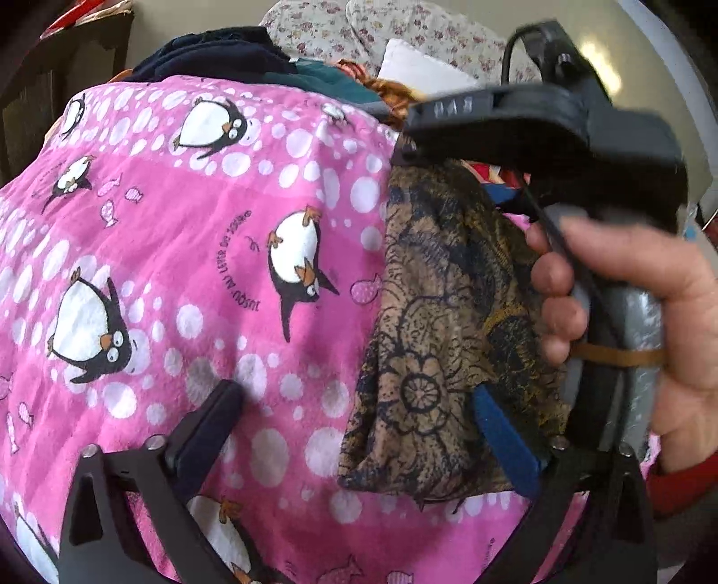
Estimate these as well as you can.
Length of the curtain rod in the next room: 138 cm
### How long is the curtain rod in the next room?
138 cm

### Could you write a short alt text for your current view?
Patterned cloth on pink penguin bedding, with a hand holding a device beside it.

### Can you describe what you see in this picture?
A hand on the right holds a grey and black device over a bed with pink penguin-print fabric and a piece of dark floral cloth, with gripper jaws at the bottom and more fabrics and pillows behind.

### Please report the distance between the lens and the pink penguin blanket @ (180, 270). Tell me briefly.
Depth: 0.107 metres.

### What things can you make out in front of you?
I can see pink penguin-print fabric, a brown and black floral cloth, a hand holding a dark device, a white pillow, floral-print fabric, some dark folded cloth and two gripper jaws.

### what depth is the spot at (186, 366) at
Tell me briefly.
Somewhere near 0.092 metres.

